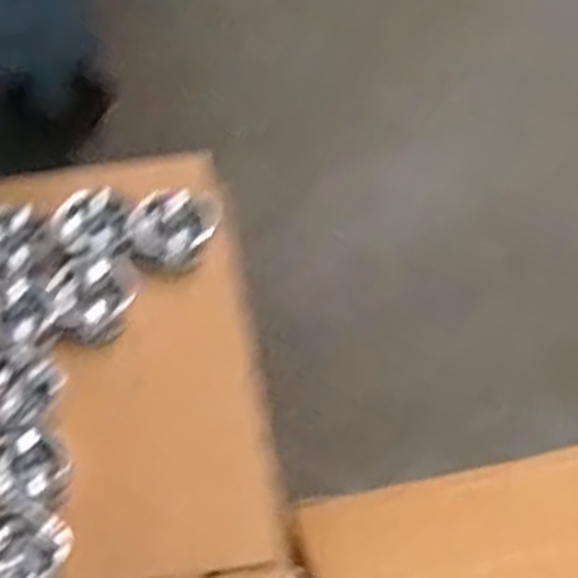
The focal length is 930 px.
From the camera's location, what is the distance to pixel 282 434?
3.836 feet

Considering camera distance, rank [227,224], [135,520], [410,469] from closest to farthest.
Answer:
[135,520], [227,224], [410,469]

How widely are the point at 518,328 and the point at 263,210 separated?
349 mm

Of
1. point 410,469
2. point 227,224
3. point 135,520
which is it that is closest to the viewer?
point 135,520

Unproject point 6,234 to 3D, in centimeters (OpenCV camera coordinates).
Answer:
(-31.5, -6.0, 102.8)

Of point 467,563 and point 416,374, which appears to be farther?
point 416,374

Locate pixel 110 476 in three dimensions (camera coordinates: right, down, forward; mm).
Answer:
(-193, 203, 980)

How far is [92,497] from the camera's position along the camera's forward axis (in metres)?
0.970

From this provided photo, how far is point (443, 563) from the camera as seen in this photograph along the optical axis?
0.983 meters

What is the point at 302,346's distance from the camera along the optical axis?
3.890 feet

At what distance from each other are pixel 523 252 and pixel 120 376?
0.524 metres

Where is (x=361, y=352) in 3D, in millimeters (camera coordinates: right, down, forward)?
(90, 81, 1192)

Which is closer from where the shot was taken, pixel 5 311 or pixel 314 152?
pixel 5 311

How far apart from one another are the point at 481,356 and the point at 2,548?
62.4 cm

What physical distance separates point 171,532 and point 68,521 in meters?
0.111

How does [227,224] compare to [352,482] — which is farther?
[352,482]

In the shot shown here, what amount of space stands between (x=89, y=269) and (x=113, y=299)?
0.043 meters

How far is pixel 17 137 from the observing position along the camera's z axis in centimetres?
119.2

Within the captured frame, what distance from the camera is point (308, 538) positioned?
3.247ft

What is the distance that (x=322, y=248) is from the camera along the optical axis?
1199 millimetres

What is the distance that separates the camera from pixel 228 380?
1.013 meters

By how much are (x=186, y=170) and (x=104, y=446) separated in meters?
0.345

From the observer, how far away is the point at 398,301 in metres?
1.196
